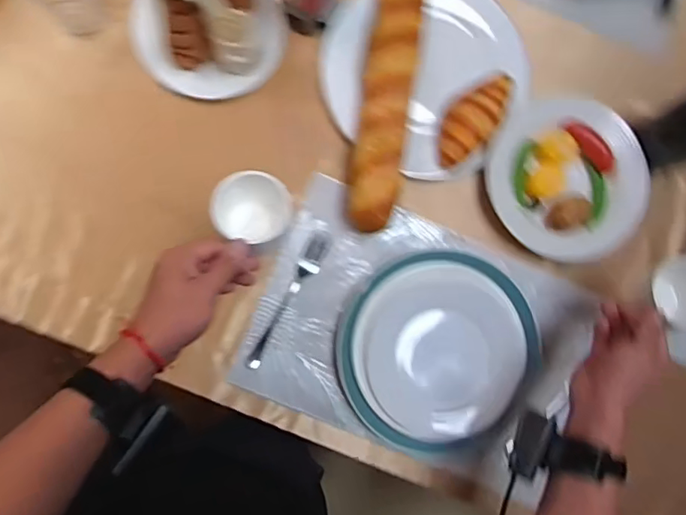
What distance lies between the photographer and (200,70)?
753 mm

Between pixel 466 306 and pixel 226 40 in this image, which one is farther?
pixel 466 306

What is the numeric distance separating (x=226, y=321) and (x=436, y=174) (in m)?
0.349

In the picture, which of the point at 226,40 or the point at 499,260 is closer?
the point at 226,40

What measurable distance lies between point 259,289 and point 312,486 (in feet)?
0.856

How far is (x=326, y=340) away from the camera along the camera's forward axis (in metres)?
0.775

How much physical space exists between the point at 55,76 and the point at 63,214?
0.180 m

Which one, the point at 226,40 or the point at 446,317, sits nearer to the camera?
the point at 226,40

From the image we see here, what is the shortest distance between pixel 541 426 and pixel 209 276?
1.196ft

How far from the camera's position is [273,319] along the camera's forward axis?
2.521ft

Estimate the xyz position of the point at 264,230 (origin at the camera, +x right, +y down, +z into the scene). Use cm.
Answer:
(-7.9, -2.8, 57.3)

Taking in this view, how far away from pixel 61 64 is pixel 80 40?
0.128 ft

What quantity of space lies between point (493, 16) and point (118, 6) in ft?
1.635

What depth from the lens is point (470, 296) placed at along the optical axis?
0.774 m

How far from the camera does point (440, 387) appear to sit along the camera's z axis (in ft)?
2.539

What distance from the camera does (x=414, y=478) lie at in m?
0.764

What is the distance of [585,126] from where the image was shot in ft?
2.653

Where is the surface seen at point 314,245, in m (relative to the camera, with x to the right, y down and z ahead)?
(-0.039, -0.016, 0.776)

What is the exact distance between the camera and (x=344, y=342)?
74.2 centimetres

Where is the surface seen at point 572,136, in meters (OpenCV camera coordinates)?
(0.318, -0.168, 0.792)

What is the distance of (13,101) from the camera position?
744 mm
